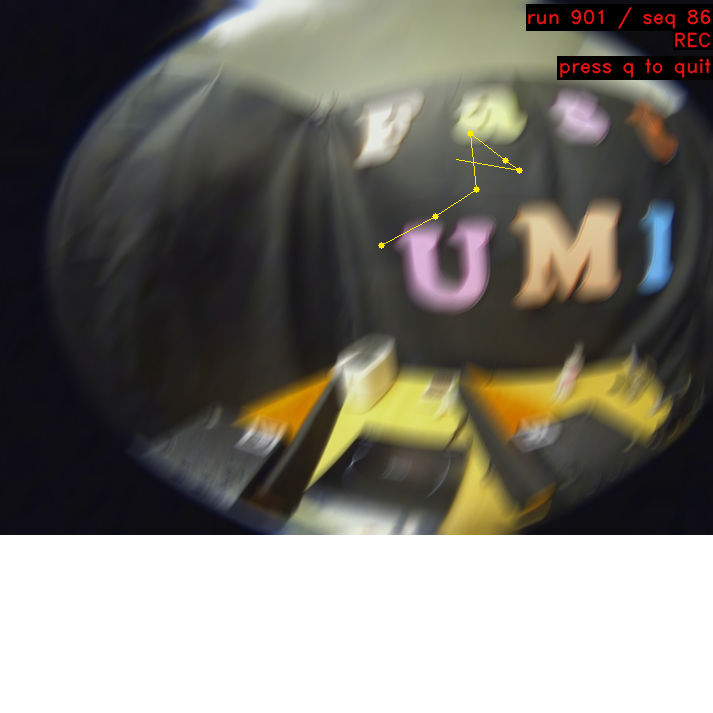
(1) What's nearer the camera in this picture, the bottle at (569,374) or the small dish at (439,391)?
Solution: The bottle.
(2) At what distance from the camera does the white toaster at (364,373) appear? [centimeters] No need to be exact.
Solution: Around 58 cm.
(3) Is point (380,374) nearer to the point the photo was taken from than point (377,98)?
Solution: Yes.
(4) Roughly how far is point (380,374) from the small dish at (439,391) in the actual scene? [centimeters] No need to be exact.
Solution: Around 20 cm.
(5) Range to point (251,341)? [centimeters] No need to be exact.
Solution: Around 58 cm.
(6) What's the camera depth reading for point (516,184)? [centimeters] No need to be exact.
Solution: Around 55 cm.
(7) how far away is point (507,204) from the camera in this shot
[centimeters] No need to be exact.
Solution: Around 57 cm.
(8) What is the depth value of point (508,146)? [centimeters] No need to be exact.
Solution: Around 54 cm.
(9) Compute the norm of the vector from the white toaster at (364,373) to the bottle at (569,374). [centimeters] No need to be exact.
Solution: Around 56 cm.
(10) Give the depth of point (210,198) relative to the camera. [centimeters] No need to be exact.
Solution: Around 53 cm.
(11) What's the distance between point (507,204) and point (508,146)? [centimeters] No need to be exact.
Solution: Around 23 cm.
